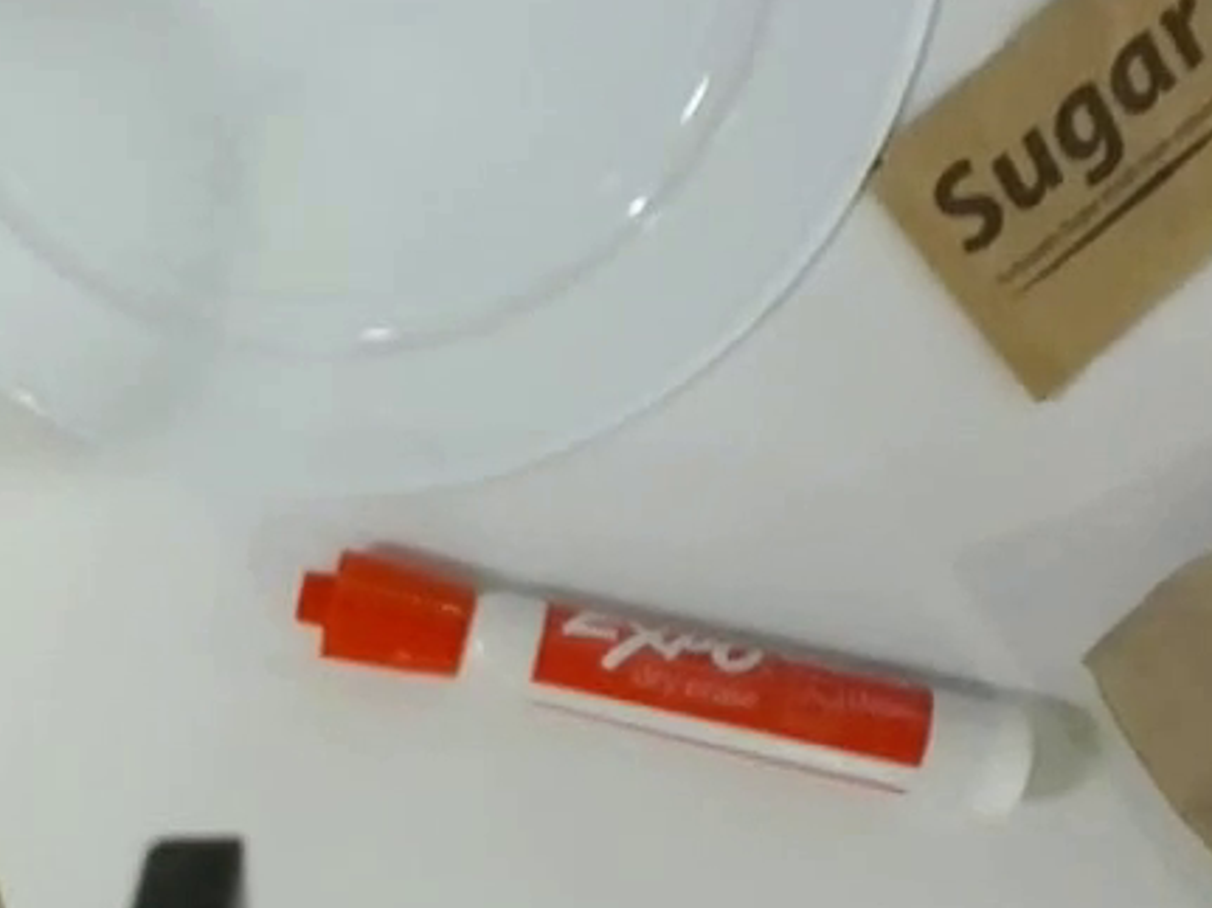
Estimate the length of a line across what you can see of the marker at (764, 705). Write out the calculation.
True size ≈ 12.6 cm
Opposite edges: (298, 600), (1033, 767)
Size in pixels = √((1033 − 298)² + (767 − 600)²) = 754 px
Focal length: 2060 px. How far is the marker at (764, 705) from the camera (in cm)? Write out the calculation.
Depth = focal length × true size / size in pixels = 2060 × 12.6 / 754 = 34.4 cm
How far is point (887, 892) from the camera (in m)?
0.360
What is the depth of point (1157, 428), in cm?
33.1
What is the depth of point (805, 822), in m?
0.357
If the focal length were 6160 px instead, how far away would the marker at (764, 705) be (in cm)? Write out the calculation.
Depth = focal length × true size / size in pixels = 6160 × 12.6 / 754 = 102.9 cm
